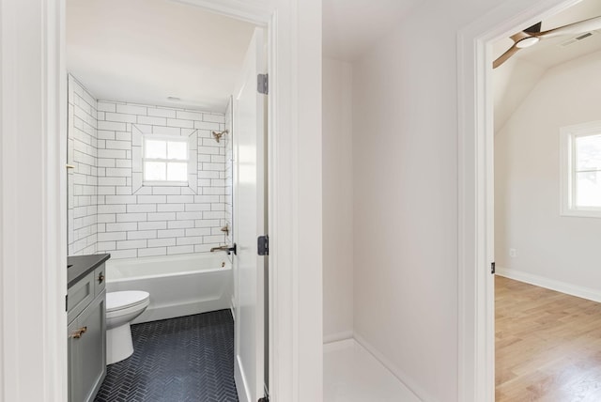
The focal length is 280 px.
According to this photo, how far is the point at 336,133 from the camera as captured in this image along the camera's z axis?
2.54 metres

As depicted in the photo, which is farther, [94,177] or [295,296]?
[94,177]

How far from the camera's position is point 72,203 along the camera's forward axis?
281cm

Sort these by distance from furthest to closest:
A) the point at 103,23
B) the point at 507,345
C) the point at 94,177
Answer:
the point at 94,177
the point at 507,345
the point at 103,23

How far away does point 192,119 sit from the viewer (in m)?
3.84

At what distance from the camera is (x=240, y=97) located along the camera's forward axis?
174cm

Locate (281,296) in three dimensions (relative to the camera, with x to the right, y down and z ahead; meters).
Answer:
(-0.08, 0.41, 1.20)

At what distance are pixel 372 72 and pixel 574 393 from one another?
2.63m

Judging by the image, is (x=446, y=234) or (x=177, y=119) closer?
(x=446, y=234)

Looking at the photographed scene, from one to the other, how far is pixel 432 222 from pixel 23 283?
190cm

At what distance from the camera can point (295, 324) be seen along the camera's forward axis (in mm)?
1210

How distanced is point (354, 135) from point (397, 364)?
188cm

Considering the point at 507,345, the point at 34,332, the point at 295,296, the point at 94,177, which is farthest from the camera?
the point at 94,177

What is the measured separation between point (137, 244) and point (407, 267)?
3.28 meters

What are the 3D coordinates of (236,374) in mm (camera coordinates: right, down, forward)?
(-437, 1176, 1896)

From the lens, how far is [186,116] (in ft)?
12.5

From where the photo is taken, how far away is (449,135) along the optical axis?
162cm

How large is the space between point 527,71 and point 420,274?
3368mm

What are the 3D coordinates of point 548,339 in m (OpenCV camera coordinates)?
(2.19, 1.22, 2.46)

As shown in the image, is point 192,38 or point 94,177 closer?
point 192,38

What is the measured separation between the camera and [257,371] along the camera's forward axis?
1.33 metres

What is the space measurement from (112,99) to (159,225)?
1.64 meters

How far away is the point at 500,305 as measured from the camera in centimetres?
323
